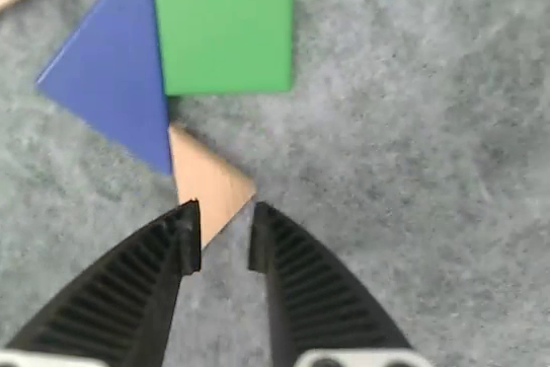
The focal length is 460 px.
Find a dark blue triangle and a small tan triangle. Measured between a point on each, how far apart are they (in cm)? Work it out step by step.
Dark blue triangle: pixel (115, 77), depth ≈ 12.6 cm
Small tan triangle: pixel (207, 178), depth ≈ 14.1 cm
Difference across the image ≈ 3.8 cm
Depth difference = 14.1 - 12.6 = 1.5 cm
Total distance = √(difference across the image² + depth difference²) = √(3.8² + 1.5²) = 4.1 cm
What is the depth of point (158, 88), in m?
0.128
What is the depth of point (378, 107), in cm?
13.8
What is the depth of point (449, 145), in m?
0.143
